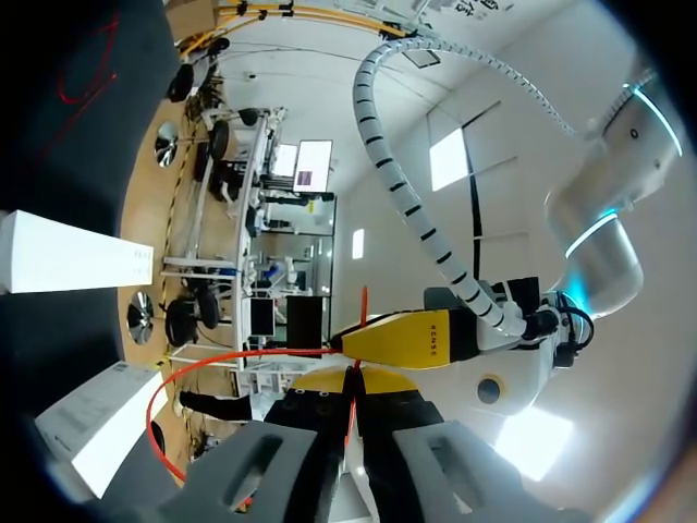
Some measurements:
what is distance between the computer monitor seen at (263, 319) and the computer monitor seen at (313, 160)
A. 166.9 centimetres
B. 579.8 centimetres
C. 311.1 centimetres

A. 166.9 centimetres

